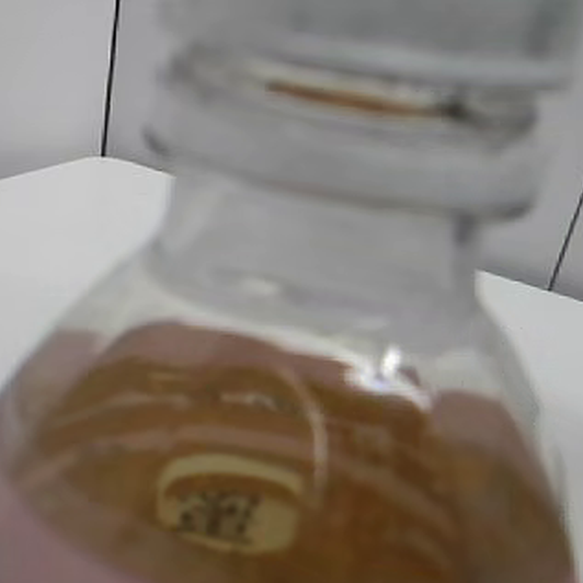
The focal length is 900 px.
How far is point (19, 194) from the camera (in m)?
0.665
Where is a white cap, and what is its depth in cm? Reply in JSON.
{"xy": [469, 28], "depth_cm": 60.5}
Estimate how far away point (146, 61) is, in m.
0.742
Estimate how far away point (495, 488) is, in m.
0.404
